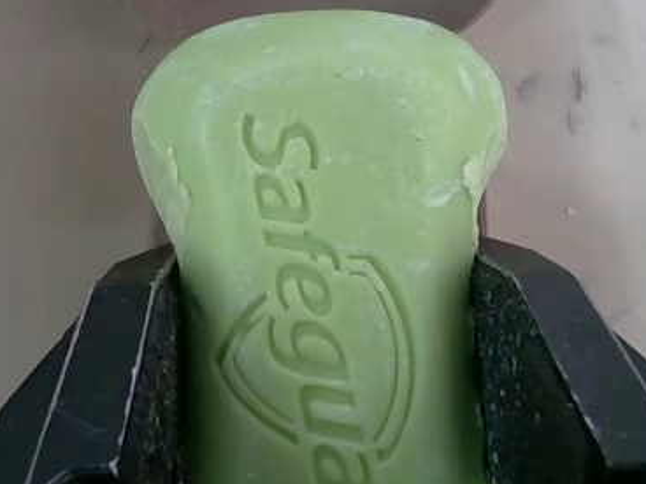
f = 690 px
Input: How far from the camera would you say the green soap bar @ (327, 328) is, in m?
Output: About 0.076 m.
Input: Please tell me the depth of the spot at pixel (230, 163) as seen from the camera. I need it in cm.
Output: About 7.9 cm.
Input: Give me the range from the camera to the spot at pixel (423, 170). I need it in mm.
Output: About 80 mm.
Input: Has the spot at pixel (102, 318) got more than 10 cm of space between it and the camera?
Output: No.
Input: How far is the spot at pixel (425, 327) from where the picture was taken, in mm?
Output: About 78 mm.
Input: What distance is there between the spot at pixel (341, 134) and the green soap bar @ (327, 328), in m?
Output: About 0.022 m.
